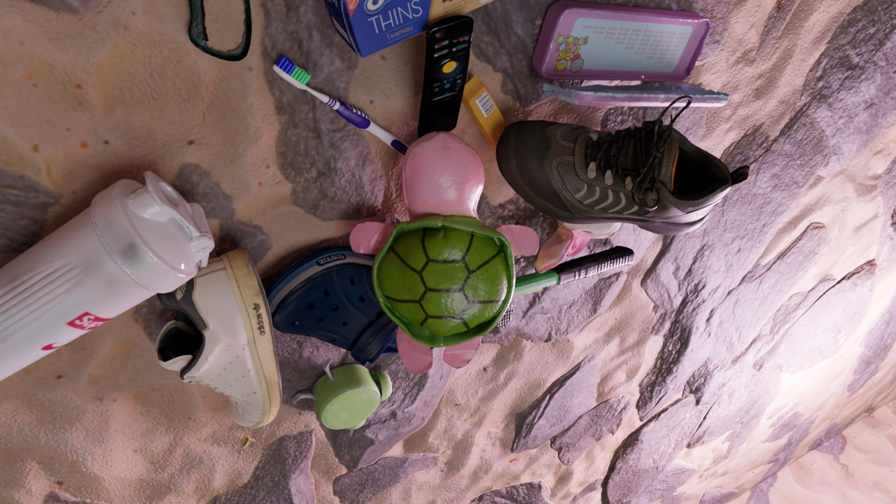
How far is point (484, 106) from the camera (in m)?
0.631
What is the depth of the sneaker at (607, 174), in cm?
61.1
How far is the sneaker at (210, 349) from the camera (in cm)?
63.1
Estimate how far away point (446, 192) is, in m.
0.581
